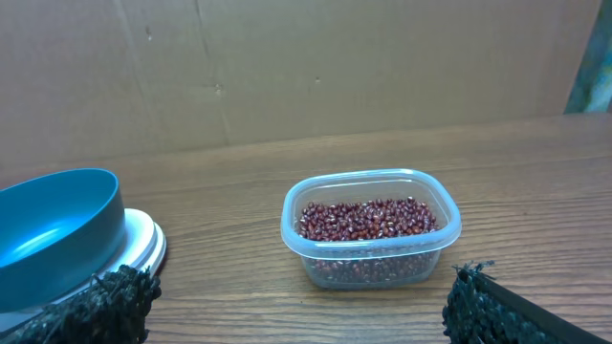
### How far does the blue bowl seen at column 62, row 214 lie from the point of view of this shot? Answer in a sentence.
It's roughly 365 millimetres from the lens.

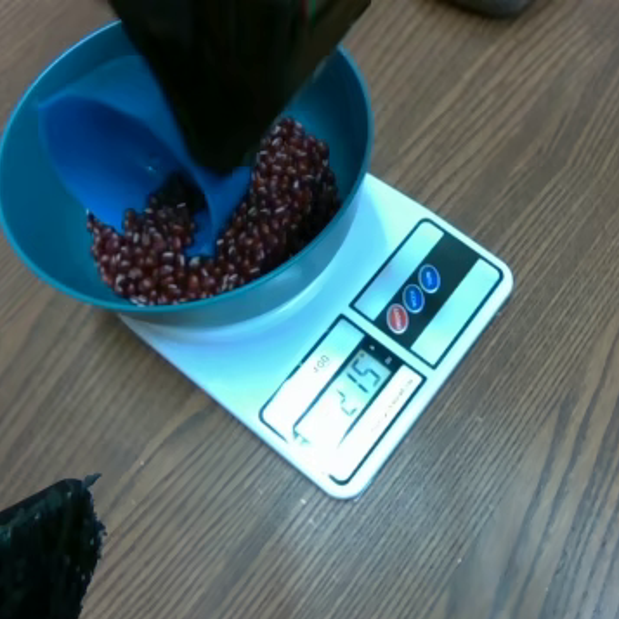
### How far does the blue bowl seen at column 42, row 214 lie from the point of view of this shot? Answer in a sentence.
It's roughly 258 millimetres from the lens.

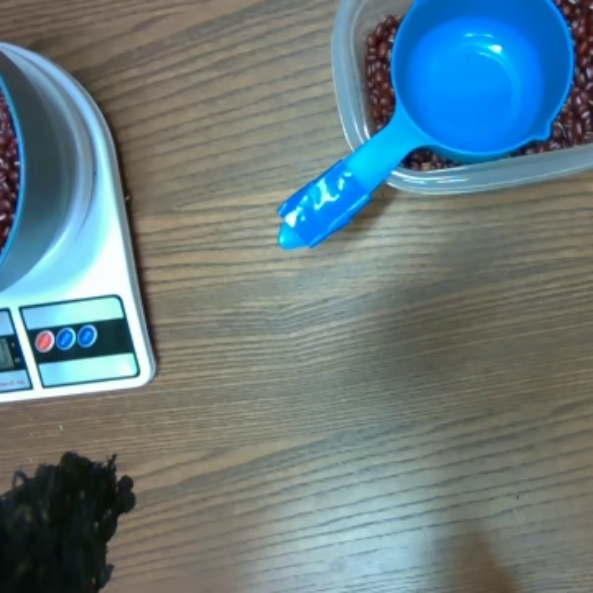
### How far does the small blue scoop seen at column 483, row 50 lie from the point of view of this shot? Answer in a sentence.
It's roughly 289 millimetres from the lens.

